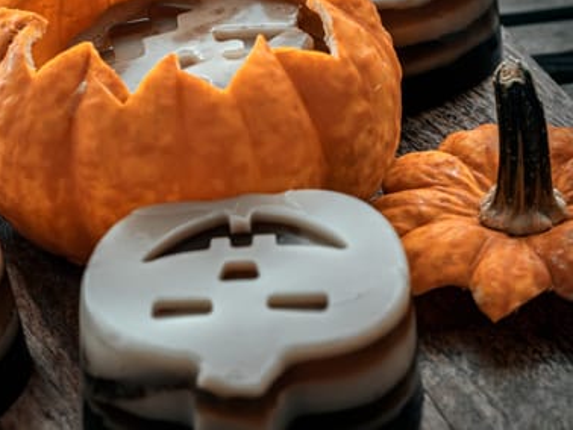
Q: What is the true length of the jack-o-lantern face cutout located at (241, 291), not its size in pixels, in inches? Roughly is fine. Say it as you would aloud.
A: three inches
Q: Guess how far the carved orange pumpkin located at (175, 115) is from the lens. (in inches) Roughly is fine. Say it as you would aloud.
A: eighteen inches
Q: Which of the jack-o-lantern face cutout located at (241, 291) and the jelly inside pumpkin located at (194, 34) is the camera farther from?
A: the jelly inside pumpkin
